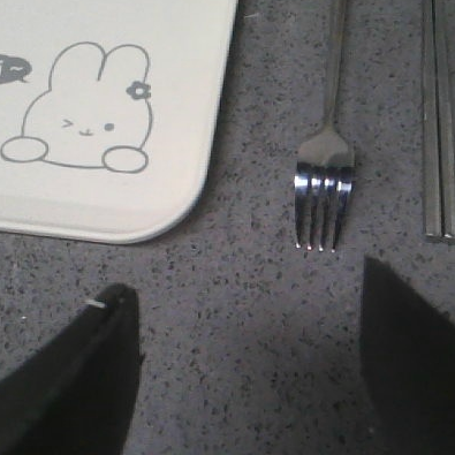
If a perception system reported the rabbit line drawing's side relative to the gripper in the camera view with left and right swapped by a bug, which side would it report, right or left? Right
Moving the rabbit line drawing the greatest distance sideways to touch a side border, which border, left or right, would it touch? Right
